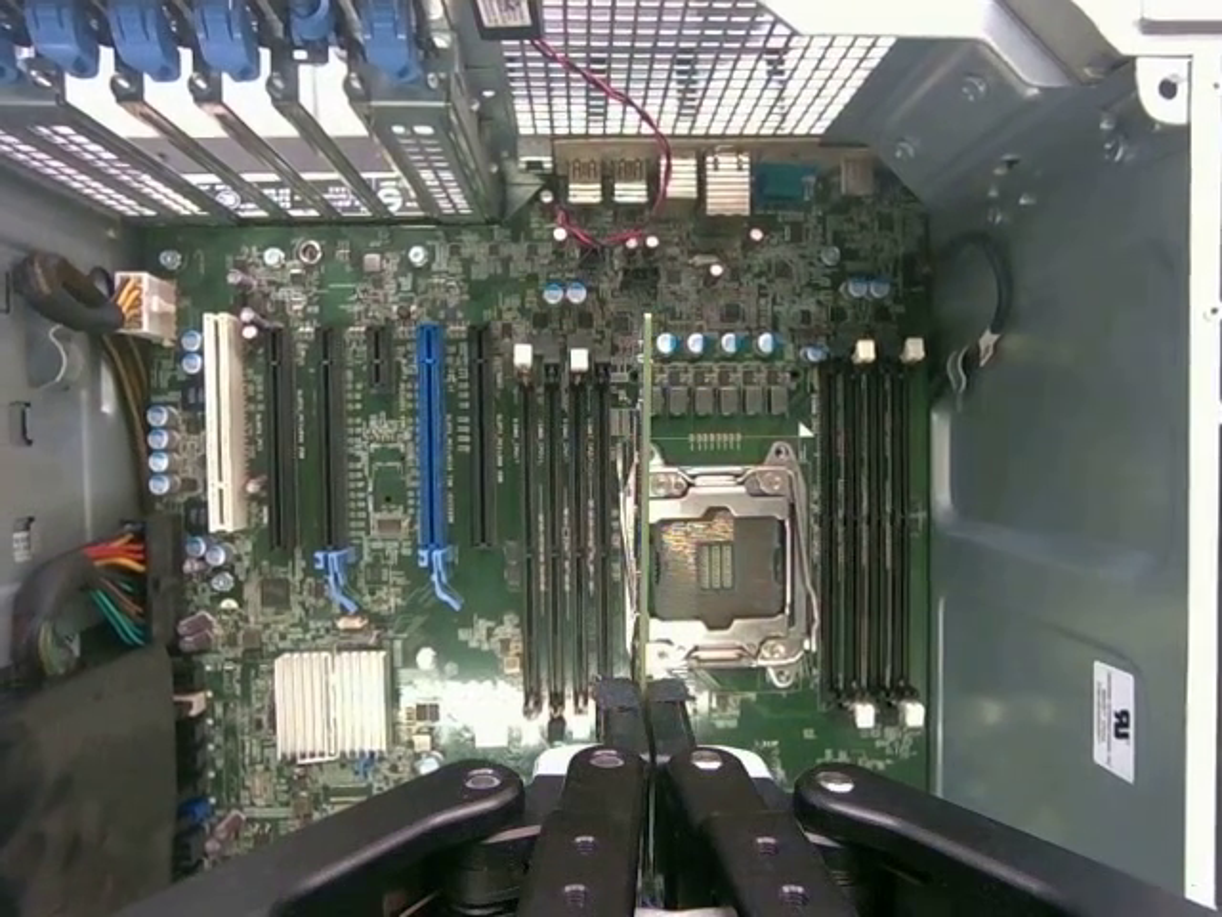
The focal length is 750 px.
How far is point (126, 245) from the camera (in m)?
0.298
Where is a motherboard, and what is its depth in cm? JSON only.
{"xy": [440, 440], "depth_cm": 30.3}
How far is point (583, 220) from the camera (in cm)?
30.8
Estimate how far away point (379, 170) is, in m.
0.251
